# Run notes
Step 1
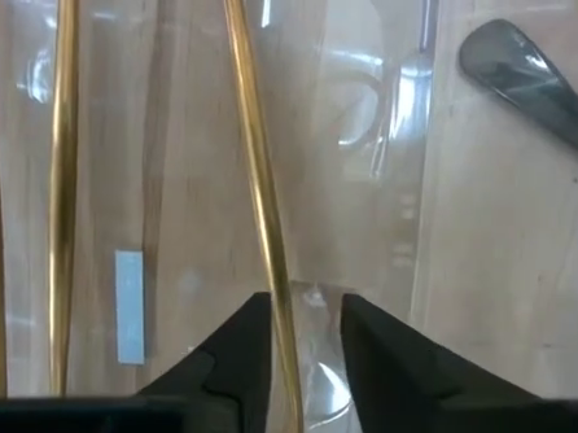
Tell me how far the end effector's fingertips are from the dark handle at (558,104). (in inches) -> ~3.8 inches
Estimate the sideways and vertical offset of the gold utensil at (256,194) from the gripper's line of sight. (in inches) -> 0.6 inches left, 0.9 inches up
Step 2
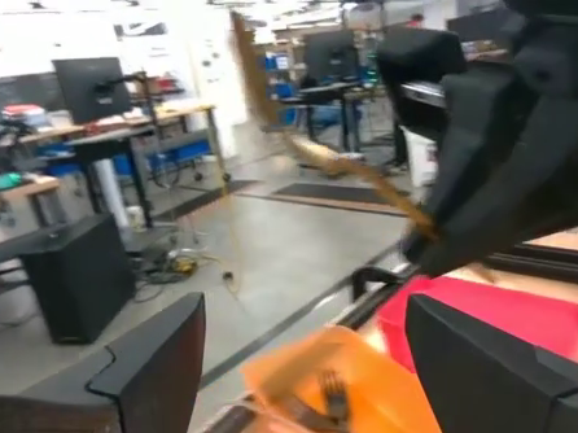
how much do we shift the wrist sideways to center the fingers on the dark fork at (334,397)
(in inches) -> 2.3 inches right
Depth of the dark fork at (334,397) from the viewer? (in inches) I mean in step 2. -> ~17.6 inches
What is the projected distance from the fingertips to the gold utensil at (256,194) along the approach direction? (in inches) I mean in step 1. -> ~1.3 inches
